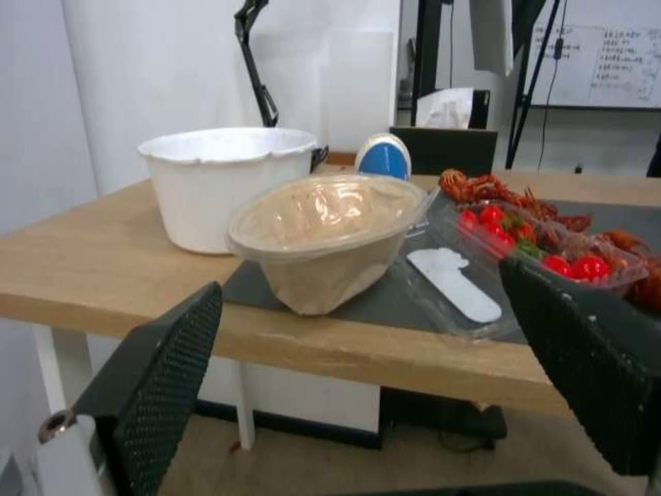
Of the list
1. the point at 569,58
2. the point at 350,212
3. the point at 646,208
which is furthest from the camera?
the point at 569,58

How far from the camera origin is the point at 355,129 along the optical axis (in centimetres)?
82.3

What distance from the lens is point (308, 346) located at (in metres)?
0.266

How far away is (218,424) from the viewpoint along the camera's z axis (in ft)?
3.963

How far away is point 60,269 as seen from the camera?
37.0 centimetres

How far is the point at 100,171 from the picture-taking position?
103.6cm

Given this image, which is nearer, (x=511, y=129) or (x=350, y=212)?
(x=350, y=212)

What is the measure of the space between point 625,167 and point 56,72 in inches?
133.84

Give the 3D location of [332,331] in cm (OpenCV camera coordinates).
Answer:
(0.2, 5.0, 27.9)

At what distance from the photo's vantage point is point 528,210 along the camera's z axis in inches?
17.74

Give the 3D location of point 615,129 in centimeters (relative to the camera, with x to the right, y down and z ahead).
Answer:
(211.7, -67.0, 245.2)

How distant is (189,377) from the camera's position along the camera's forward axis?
0.095 m

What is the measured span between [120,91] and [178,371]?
1.087 m

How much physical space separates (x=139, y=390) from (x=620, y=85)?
3.035 m

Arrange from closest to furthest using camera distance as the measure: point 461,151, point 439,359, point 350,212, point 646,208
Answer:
point 439,359, point 350,212, point 646,208, point 461,151

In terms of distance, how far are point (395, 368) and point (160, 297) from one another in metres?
0.229

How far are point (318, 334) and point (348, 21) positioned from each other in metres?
0.696

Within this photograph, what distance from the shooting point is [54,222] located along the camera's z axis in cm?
49.0

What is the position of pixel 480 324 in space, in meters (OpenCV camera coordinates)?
(0.128, 0.046, 0.282)

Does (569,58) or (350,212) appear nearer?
(350,212)

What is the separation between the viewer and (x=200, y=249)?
39.6 cm

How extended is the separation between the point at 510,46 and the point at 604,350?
53.89 inches
